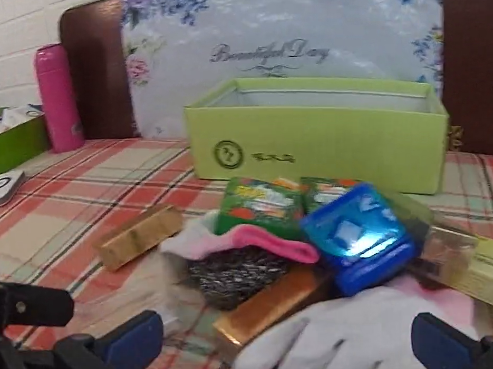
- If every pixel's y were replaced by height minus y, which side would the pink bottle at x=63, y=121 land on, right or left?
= left
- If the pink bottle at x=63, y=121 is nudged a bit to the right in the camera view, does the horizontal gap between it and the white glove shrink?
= yes
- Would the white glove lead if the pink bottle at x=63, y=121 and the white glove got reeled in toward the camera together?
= yes
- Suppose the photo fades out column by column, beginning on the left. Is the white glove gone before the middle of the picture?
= no
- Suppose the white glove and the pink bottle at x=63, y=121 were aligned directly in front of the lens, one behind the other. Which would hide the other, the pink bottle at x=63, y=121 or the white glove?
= the white glove
